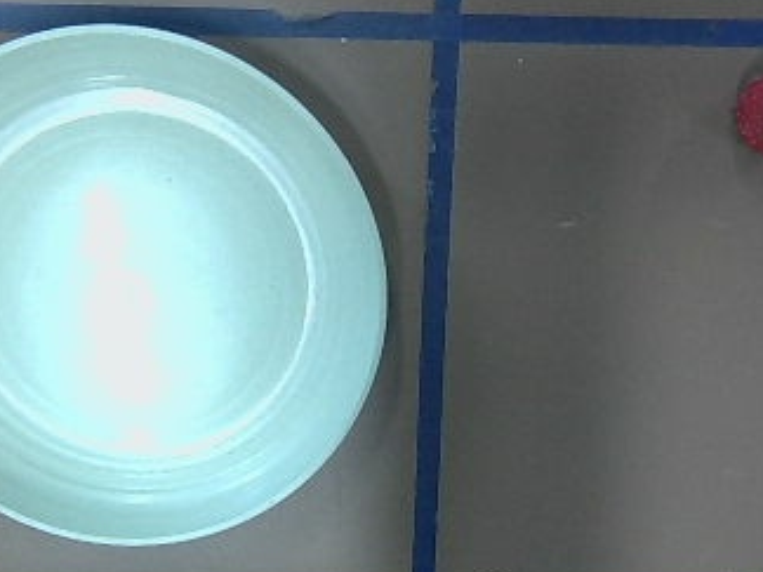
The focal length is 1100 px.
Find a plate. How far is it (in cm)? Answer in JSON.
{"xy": [116, 271], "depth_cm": 42.2}
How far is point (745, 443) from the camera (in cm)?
45.9
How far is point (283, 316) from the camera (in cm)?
42.8
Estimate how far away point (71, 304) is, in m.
0.424
